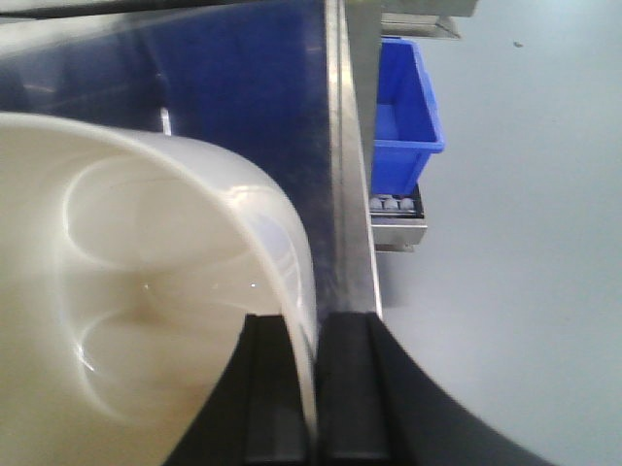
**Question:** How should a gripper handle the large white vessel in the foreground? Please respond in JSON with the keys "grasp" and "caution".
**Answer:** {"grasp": "Hold the vessel by its rim, with one finger inside and one outside.", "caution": "Apply gentle force and keep the vessel level in case it has contents."}

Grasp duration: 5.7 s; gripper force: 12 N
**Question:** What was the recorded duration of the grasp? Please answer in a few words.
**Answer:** 5.7 s

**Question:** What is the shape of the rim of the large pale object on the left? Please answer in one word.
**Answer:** Round

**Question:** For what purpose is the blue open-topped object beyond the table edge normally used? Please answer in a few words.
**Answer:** Holding or storing items

**Question:** Roughly how much farther back than point [5, 414] is point [489, 100]? Measure in centimetres.
**Answer:** Looks like 148.9 cm.

**Question:** Answer this for the image: point [470, 95] closer to the camera than the spot near [147, 292]? True or false?
**Answer:** false

**Question:** I'm trying to figure out how much farther back point [576, 290] is than point [259, 246]. Any idea? Measure in centimetres.
**Answer:** Around 111.7 cm, I think.

